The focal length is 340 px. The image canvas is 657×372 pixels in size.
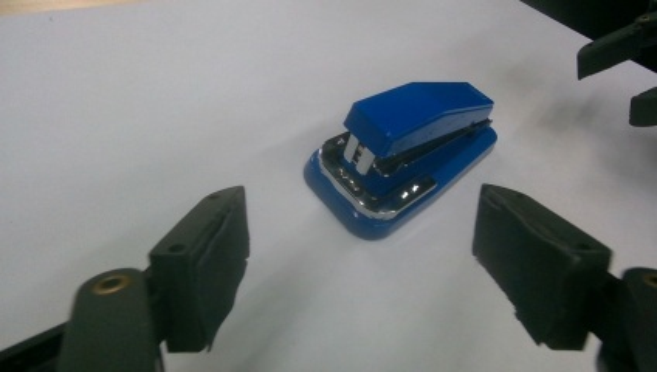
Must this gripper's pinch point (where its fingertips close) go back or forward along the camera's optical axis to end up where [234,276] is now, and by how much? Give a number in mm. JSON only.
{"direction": "back", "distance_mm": 28}

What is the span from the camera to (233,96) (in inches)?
8.12

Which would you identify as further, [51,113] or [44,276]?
[51,113]

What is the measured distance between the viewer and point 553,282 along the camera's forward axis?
69 millimetres

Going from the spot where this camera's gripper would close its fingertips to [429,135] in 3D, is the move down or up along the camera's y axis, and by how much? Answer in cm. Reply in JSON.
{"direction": "up", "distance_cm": 3.1}

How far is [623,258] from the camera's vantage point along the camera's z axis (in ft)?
0.641

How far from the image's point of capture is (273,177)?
176mm

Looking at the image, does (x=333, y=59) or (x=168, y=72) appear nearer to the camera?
(x=168, y=72)

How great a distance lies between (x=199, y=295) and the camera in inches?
2.59

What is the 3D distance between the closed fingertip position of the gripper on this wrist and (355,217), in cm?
4.9

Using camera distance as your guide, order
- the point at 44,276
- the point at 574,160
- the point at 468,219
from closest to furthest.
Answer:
1. the point at 44,276
2. the point at 468,219
3. the point at 574,160

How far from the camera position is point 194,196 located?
0.520 ft

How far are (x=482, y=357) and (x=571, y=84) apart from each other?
1.002 feet

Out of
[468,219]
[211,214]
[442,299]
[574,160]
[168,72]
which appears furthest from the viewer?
[574,160]

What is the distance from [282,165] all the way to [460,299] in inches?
4.35

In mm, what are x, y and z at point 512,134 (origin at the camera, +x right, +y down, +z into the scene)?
(136, -39, 249)

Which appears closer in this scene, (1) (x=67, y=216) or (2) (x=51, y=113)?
(1) (x=67, y=216)

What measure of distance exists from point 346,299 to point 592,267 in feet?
0.314

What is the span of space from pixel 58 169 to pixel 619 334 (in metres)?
0.202

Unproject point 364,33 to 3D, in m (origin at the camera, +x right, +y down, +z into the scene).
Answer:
(0.032, -0.135, 0.295)

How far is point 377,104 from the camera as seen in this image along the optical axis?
0.473 ft

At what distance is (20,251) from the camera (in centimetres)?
12.8

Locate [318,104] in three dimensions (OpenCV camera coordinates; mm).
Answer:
(-7, -53, 220)

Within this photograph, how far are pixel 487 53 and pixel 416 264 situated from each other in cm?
26.0

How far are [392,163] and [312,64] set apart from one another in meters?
0.123

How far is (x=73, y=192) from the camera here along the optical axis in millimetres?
147

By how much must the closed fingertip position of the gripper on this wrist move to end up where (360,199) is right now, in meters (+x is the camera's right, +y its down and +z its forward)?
(0.005, -0.001, 0.046)
